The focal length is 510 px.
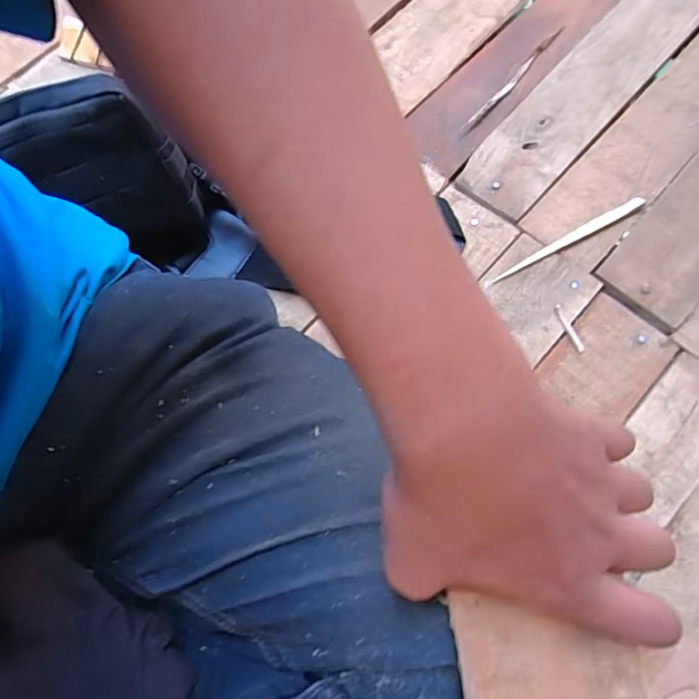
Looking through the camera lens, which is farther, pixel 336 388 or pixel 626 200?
pixel 626 200

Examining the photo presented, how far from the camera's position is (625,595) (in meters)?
0.191

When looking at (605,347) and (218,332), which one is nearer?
(218,332)

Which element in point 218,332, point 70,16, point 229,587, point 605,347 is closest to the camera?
point 229,587

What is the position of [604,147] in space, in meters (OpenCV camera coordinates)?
(0.267, -0.212, 0.539)

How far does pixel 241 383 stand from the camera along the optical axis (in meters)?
0.276

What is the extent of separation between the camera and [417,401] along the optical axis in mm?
147

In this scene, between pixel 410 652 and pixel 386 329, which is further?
pixel 410 652

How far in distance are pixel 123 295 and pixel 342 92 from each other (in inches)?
9.02

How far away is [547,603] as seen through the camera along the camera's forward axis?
0.618 feet

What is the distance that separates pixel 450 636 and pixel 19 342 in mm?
241

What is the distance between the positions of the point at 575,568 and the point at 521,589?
2.1 centimetres

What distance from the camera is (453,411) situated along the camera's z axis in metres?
0.149

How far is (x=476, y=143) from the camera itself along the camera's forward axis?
21.33 inches

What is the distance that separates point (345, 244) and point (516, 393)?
71 mm

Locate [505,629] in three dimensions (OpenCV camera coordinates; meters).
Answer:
(0.061, 0.109, 0.201)

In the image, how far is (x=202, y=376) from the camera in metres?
0.284

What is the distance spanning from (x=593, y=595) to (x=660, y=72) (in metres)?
0.600

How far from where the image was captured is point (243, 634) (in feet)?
0.779

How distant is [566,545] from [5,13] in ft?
0.814

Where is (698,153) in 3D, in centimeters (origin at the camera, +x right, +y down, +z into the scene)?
(35.9, -20.1, 52.8)

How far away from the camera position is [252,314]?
0.317m

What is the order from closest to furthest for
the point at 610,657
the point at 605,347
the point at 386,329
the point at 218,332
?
the point at 386,329 → the point at 610,657 → the point at 218,332 → the point at 605,347
